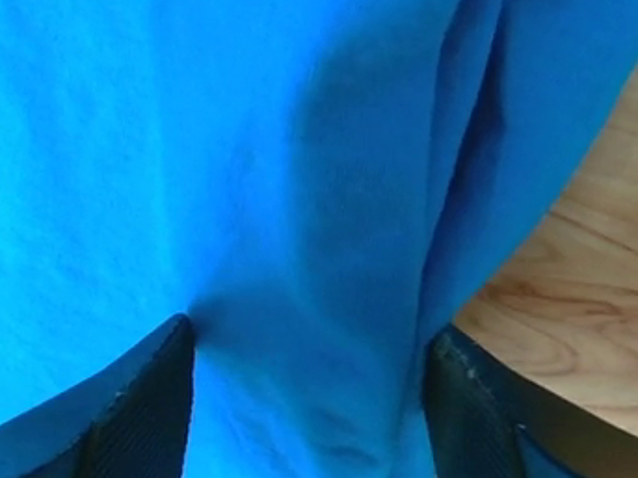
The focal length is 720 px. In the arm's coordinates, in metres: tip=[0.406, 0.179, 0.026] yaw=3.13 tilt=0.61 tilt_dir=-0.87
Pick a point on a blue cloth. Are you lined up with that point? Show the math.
Blue cloth: pixel (62, 77)
Spot straight below the gripper: (308, 338)
Gap right in the image ~ -0.051 m
Gap up in the image ~ 0.050 m
Image right, in the arm's axes = (cos(yaw), sin(yaw)) = (cos(3.13), sin(3.13)) = (-1.000, 0.012)
Image up, in the arm's axes = (-sin(yaw), cos(yaw)) = (-0.012, -1.000)
Move = gap right * image right + gap up * image up = -0.051 * (-1.000, 0.012) + 0.050 * (-0.012, -1.000) = (0.050, -0.051) m
Goal = tip + move = (0.406, 0.179) + (0.050, -0.051) = (0.456, 0.128) m
Length of the move = sqrt(0.050**2 + (-0.051)**2) = 0.071 m
Lined up (within 0.02 m)? 0.071 >= 0.02, so no
